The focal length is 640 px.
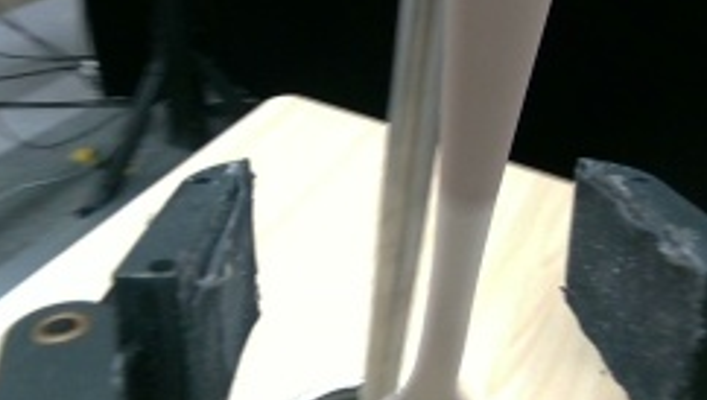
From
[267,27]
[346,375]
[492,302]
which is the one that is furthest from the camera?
[267,27]

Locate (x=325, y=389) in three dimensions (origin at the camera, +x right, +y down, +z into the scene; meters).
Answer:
(-0.018, 0.124, 0.423)

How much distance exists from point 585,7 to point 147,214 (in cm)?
80.2

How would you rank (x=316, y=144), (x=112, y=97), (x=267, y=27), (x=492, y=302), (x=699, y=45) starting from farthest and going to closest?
(x=112, y=97) → (x=267, y=27) → (x=699, y=45) → (x=316, y=144) → (x=492, y=302)

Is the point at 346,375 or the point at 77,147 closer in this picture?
the point at 346,375

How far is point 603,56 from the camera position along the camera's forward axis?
105.2 centimetres

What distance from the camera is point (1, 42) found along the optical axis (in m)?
1.99

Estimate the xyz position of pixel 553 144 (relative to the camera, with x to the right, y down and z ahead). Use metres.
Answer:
(0.378, -0.105, 1.189)

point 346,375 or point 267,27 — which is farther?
point 267,27

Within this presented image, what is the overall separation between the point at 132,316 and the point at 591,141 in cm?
117.6

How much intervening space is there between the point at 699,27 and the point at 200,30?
103.9cm

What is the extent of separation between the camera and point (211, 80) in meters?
1.52

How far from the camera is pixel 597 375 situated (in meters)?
0.46

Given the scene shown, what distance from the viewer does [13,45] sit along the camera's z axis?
200.1 centimetres

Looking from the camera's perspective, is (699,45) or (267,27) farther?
(267,27)

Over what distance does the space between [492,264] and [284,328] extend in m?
0.18

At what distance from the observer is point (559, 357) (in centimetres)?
46.5

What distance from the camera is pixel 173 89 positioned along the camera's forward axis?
1.52m

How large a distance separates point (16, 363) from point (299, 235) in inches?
19.09

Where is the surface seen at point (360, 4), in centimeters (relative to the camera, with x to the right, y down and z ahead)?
(1.4, -38.6, 122.9)

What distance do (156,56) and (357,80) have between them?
0.50m

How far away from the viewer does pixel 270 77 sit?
145.8cm

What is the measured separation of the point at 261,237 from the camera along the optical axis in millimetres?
542
